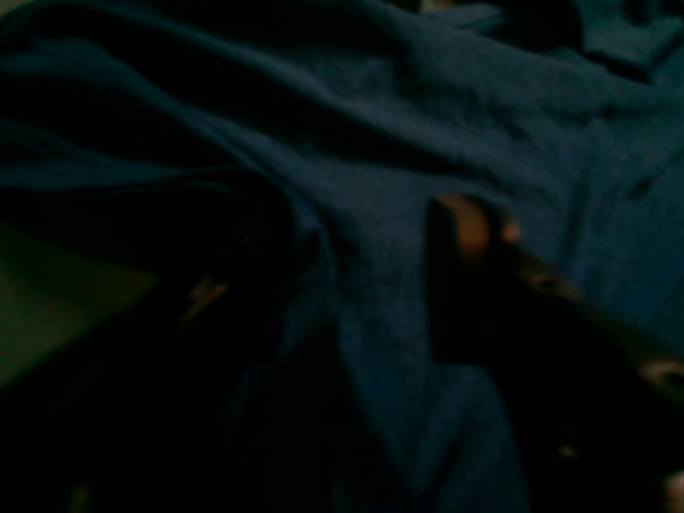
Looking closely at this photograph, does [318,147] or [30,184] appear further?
[318,147]

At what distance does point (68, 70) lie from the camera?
0.361 feet

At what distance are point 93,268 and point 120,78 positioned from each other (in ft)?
0.17

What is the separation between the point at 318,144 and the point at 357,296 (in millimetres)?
53

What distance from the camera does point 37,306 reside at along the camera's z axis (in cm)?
11.1

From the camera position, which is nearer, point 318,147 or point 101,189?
point 101,189

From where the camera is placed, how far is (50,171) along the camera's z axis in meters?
0.11

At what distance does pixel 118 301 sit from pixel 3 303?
0.096ft

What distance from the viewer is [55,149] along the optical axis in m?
0.11

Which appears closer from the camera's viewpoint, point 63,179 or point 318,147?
point 63,179

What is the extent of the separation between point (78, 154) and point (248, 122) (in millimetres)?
48

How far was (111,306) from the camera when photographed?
110 millimetres

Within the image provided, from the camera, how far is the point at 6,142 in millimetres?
106

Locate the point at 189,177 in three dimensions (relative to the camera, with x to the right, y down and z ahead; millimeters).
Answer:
(-41, -22, 109)

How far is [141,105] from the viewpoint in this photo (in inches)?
4.41

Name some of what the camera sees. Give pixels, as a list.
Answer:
- shirt (406, 121)

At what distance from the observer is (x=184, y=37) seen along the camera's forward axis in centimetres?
11.8

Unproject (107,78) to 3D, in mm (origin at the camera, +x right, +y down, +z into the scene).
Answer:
(-64, -49, 111)
